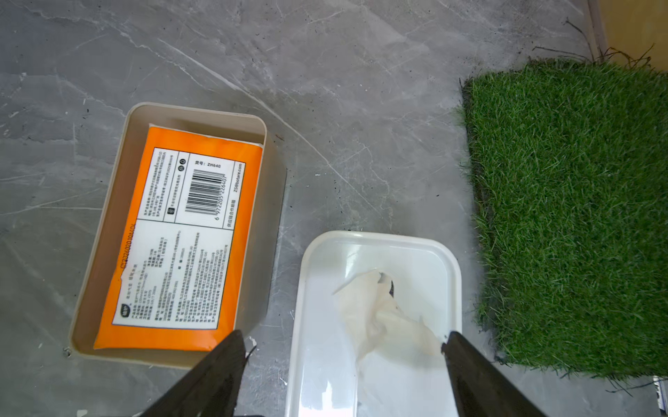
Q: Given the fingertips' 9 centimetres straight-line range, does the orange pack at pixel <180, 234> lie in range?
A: no
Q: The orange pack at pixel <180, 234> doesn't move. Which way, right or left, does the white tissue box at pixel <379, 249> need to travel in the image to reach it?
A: left
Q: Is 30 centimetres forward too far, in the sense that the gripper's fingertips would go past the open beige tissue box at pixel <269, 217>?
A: yes
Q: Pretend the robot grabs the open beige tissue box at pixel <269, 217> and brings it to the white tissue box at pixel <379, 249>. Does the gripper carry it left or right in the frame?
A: right
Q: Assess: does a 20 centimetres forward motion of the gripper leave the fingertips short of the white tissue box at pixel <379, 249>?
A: no
